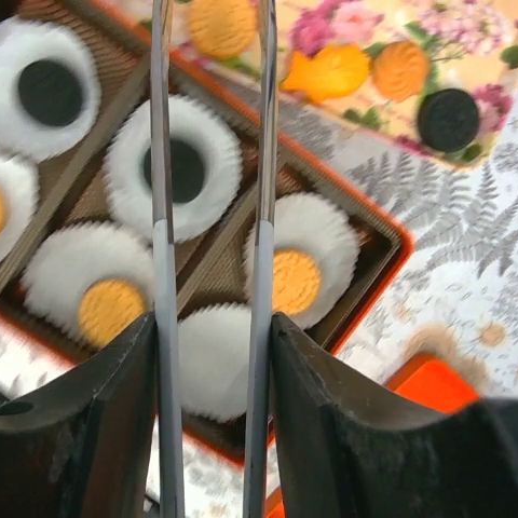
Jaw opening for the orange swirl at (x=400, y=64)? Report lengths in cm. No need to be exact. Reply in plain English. It's about 4cm across.
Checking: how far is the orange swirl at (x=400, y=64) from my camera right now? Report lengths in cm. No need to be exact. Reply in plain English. It's 33cm away.
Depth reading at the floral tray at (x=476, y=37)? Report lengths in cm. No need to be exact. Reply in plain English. It's about 35cm away.
